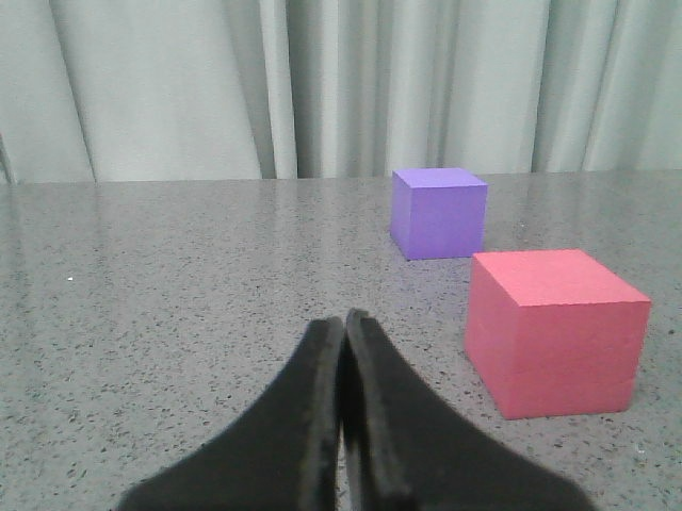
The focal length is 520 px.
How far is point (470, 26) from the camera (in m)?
0.638
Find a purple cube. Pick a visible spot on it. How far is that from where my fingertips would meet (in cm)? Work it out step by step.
Where the fingertips would meet: at (339, 383), depth ≈ 11.6 cm
Purple cube: at (439, 202), depth ≈ 40.4 cm
Ahead = object depth - fingertip depth = 40.4 - 11.6 = 28.8 cm
Right of the fingertips ≈ 7.6 cm
Down from the fingertips ≈ -5.7 cm
Distance = sqrt(ahead^2 + right^2 + down^2) = sqrt(28.8^2 + 7.6^2 + (-5.7)^2) = 30.3 cm
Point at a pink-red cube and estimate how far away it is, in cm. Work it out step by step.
Pixel: (557, 324)
Edge pixels: (466, 334), (644, 334)
Apparent size = 644 - 466 = 178 px
Actual size ≈ 8.6 cm
Depth = focal length * actual size / apparent size = 520 * 8.6 / 178 = 25.1 cm
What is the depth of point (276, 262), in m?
0.414
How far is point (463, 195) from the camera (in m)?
0.404
